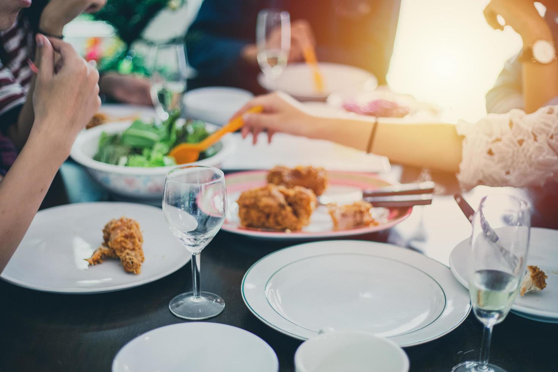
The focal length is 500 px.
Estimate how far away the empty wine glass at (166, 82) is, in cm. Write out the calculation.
Opposite edges: (168, 44), (168, 118)
True size ≈ 23.7 cm
Size in pixels = 118 - 44 = 74 px
Distance = focal length × true size / size in pixels = 500 × 23.7 / 74 = 160.1 cm
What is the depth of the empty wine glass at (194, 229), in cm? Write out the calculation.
Opposite edges: (194, 165), (194, 320)
True size ≈ 24.7 cm
Size in pixels = 320 - 165 = 155 px
Distance = focal length × true size / size in pixels = 500 × 24.7 / 155 = 79.7 cm
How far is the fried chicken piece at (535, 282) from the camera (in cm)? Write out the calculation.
Opposite edges: (530, 265), (530, 292)
True size ≈ 4.5 cm
Size in pixels = 292 - 265 = 27 px
Distance = focal length × true size / size in pixels = 500 × 4.5 / 27 = 83.3 cm
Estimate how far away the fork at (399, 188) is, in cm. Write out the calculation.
Opposite edges: (362, 191), (434, 187)
True size ≈ 17.7 cm
Size in pixels = √((434 - 362)² + (191 - 187)²) = 72 px
Distance = focal length × true size / size in pixels = 500 × 17.7 / 72 = 122.9 cm
